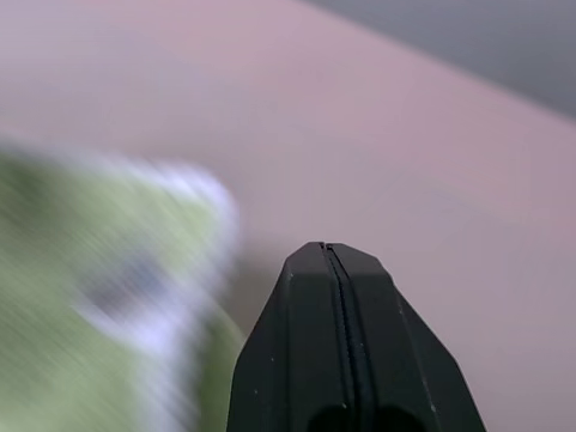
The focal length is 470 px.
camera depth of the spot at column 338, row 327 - 0.067m
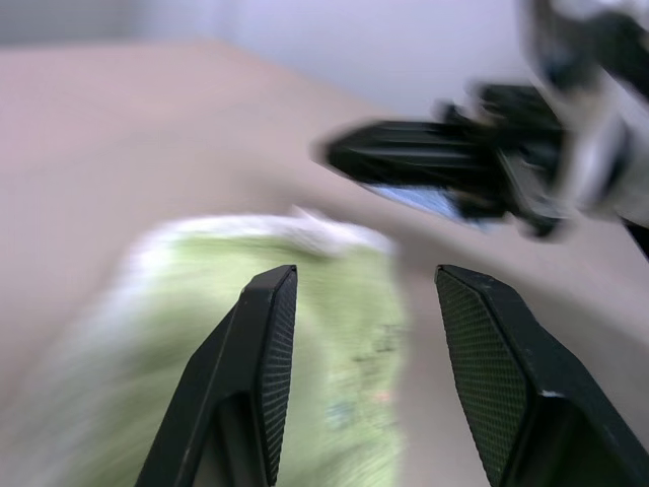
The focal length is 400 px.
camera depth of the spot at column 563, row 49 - 0.150m
